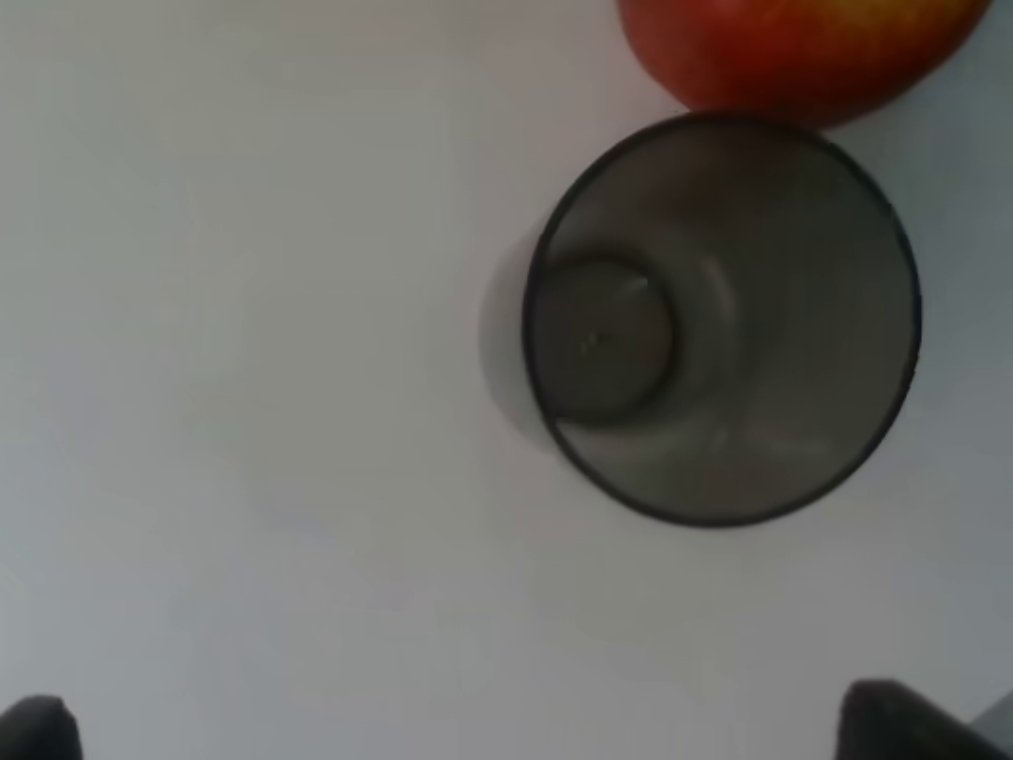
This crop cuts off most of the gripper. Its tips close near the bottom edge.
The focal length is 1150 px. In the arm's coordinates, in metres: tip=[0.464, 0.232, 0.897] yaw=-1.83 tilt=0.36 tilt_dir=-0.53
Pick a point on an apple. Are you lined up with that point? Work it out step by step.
Apple: pixel (815, 58)
Where the gripper would land: (357, 533)
Error right in the picture ≈ 0.090 m
Error up in the picture ≈ 0.102 m
Picture right, in the arm's axes = (cos(yaw), sin(yaw)) = (cos(-1.83), sin(-1.83)) = (-0.256, -0.967)
Picture up, in the arm's axes = (-sin(yaw), cos(yaw)) = (0.967, -0.256)
Move = error right · picture right + error up · picture up = 0.090 · (-0.256, -0.967) + 0.102 · (0.967, -0.256) = (0.076, -0.113) m
Goal = tip + move = (0.464, 0.232) + (0.076, -0.113) = (0.540, 0.119) m
Length of the move = √(0.076² + (-0.113)²) = 0.136 m
Lined up (within 0.02 m)? 0.136 ≥ 0.02, so no
